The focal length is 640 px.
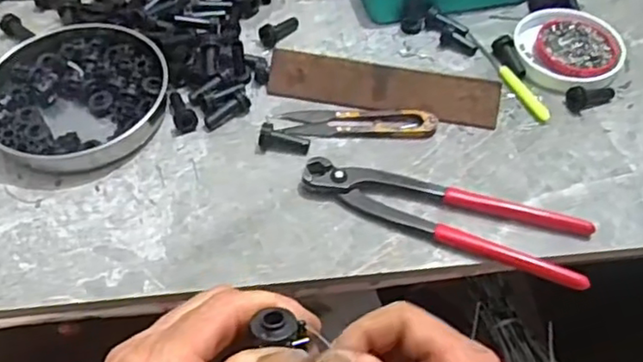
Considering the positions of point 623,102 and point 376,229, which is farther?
point 623,102

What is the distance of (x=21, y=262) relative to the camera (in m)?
0.427

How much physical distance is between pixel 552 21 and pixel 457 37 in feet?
0.279

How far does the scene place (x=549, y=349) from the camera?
1.114 m

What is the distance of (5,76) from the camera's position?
1.689 ft

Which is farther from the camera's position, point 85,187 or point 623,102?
point 623,102

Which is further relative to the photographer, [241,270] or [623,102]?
[623,102]

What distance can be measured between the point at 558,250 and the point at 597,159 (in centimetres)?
8.7

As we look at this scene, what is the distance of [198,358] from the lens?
244 millimetres

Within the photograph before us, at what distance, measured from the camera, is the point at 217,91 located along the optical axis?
19.86 inches

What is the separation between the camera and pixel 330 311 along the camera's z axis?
42.18 inches

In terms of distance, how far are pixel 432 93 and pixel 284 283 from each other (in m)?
0.197

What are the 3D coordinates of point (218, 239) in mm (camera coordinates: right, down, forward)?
(-71, 40, 437)

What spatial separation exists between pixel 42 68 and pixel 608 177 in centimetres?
45.3

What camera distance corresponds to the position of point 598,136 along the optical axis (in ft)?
1.640

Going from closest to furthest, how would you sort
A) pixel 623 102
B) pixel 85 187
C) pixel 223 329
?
pixel 223 329 → pixel 85 187 → pixel 623 102

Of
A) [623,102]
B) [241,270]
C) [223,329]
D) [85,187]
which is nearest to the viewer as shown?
[223,329]

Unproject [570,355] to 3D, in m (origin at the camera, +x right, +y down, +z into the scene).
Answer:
(0.410, 0.287, 1.047)

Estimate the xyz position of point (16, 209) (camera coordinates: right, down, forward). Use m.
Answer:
(-0.217, 0.020, 0.453)

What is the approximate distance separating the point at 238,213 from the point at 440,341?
207mm

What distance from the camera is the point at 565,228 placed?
0.437m

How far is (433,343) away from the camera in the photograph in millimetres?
284

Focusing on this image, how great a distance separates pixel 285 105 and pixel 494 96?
0.165 metres
